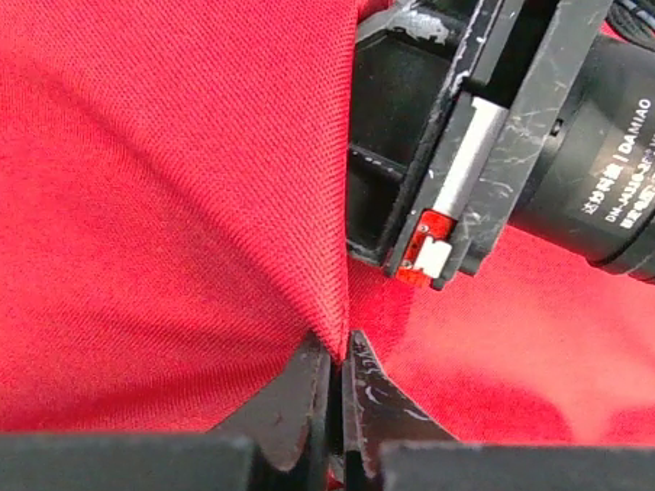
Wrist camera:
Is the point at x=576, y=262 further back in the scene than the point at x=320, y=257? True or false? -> true
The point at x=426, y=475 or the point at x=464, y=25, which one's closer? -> the point at x=426, y=475
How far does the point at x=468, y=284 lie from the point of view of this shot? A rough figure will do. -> 255 mm
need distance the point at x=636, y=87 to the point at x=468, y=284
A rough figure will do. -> 130 mm
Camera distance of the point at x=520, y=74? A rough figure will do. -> 135 mm
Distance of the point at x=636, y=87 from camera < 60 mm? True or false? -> false
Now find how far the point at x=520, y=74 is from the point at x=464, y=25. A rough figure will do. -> 19 mm
